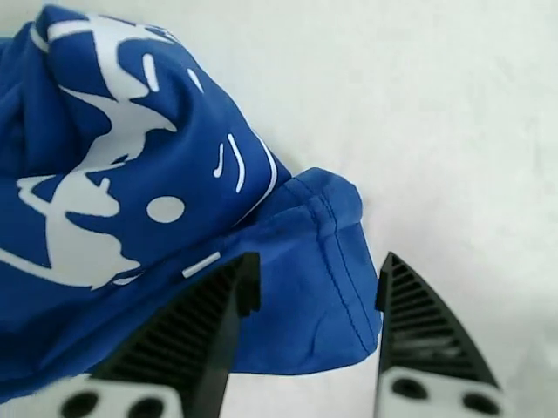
Operator: Given the surface at (406, 316) and the surface at (453, 252), return the one farther from the camera.
Robot: the surface at (453, 252)
Operator: Guess how far the surface at (537, 230) is from the lens.
Robot: 20.4cm
Operator: Need depth of the surface at (399, 197) from the camera.
Robot: 19.6cm
